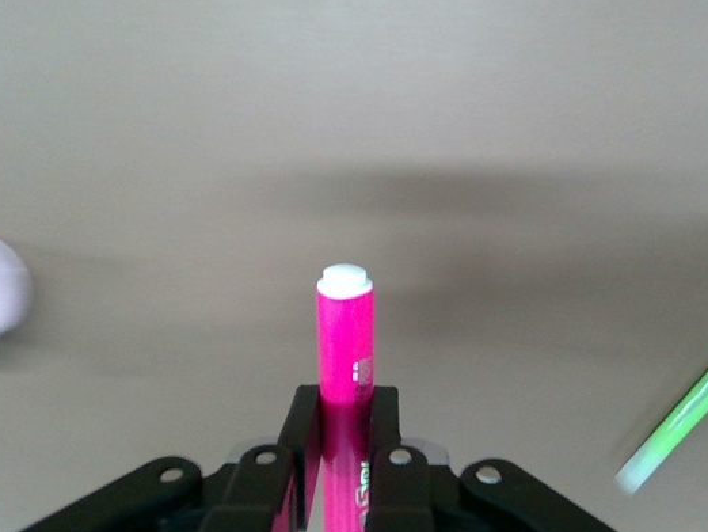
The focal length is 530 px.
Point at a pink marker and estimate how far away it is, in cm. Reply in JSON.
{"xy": [345, 293], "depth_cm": 13.9}
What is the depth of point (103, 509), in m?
0.098
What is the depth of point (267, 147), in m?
0.337
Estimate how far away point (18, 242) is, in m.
0.367
